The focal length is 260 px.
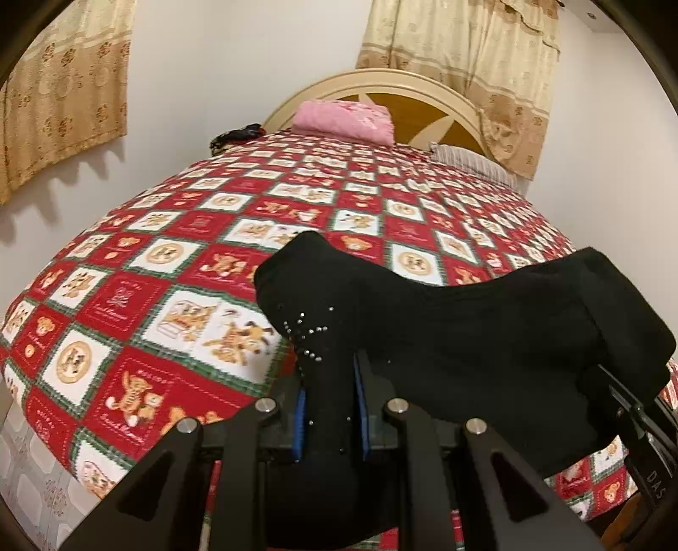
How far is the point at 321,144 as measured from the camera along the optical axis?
41.21 inches

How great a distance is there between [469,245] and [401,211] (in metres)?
0.15

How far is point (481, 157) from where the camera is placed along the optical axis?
1.28 m

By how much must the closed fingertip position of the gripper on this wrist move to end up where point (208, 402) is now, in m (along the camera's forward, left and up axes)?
(0.042, 0.096, -0.053)

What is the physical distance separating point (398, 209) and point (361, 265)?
1.347 ft

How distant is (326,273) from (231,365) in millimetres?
129

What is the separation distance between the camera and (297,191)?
1.705 ft

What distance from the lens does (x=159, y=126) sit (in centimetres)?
109.3

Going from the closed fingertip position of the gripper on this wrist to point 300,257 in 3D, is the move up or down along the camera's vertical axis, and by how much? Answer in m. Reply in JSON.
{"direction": "up", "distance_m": 0.053}

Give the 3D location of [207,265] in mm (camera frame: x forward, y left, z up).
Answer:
(296, 154, 30)

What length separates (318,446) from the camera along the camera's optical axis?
0.261ft

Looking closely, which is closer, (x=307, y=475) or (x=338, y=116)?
(x=307, y=475)

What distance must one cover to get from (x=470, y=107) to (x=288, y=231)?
1.76 metres

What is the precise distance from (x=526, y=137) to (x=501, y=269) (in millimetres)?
1760

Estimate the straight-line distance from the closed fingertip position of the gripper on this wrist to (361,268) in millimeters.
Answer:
49

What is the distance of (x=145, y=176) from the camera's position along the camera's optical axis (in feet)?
3.76

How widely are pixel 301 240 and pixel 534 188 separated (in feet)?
7.39

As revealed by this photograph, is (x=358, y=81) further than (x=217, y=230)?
Yes

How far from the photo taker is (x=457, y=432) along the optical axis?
0.219 ft

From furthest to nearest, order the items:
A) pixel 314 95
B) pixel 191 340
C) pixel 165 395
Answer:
pixel 314 95
pixel 191 340
pixel 165 395

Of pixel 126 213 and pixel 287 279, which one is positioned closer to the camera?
pixel 287 279

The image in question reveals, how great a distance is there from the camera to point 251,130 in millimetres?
1491

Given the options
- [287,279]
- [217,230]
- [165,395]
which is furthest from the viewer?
[217,230]

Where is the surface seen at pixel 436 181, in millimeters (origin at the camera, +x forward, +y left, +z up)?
(846, -388, 400)

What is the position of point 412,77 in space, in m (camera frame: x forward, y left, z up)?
(1.222, -0.530, 1.398)

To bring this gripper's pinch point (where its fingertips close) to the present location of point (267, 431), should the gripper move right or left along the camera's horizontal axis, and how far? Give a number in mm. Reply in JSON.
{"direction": "left", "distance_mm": 20}

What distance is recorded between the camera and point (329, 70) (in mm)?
1286
